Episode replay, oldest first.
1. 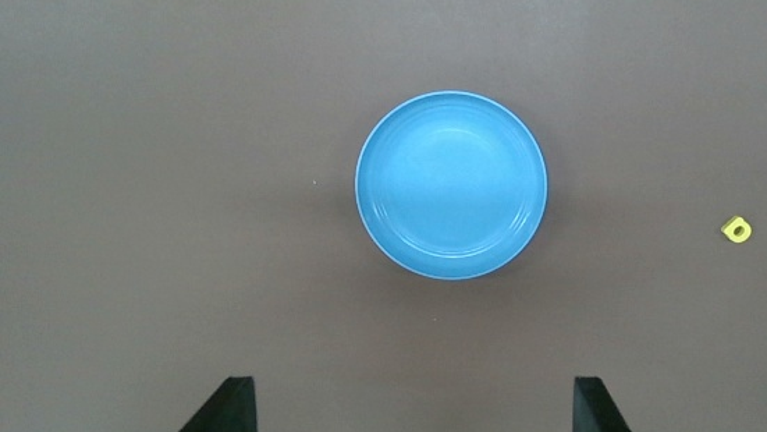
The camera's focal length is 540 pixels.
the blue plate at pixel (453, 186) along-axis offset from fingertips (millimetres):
412
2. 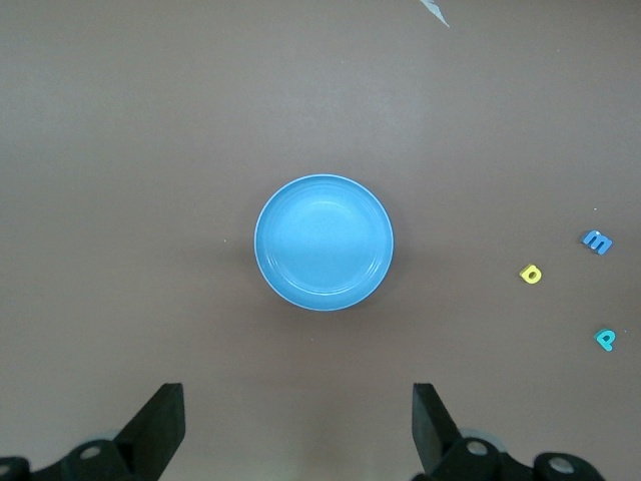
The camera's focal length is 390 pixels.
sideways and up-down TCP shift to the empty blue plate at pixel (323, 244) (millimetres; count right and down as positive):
(9, -28)
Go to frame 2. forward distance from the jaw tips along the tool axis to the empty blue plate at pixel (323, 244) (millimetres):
408
